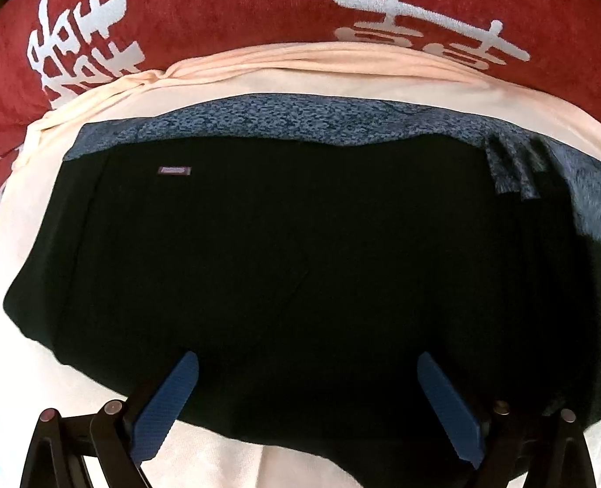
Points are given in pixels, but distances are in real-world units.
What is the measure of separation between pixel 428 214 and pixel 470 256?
0.097 ft

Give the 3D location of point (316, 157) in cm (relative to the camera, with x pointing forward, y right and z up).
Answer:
(14.4, 0.9, 4.9)

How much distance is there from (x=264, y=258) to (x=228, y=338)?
40 mm

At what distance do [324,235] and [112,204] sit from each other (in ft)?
0.471

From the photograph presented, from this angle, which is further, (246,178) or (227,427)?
(246,178)

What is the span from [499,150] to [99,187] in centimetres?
27.5

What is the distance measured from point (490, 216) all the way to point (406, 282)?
65 millimetres

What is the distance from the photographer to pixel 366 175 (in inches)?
5.37

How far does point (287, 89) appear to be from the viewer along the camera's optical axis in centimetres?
19.0

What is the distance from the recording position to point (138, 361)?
0.111m

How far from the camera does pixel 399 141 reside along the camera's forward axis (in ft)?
0.468

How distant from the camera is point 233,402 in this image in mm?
101

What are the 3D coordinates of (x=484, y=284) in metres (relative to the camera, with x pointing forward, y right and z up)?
(0.106, 0.089, -0.017)

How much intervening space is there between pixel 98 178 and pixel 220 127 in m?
0.107

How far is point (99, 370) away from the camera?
0.111 meters

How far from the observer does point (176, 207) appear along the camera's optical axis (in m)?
0.141

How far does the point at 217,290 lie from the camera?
121mm

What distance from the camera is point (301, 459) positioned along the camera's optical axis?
0.093m

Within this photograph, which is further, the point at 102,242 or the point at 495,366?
the point at 102,242

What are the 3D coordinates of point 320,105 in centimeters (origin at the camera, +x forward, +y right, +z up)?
(15.2, 1.2, 8.7)
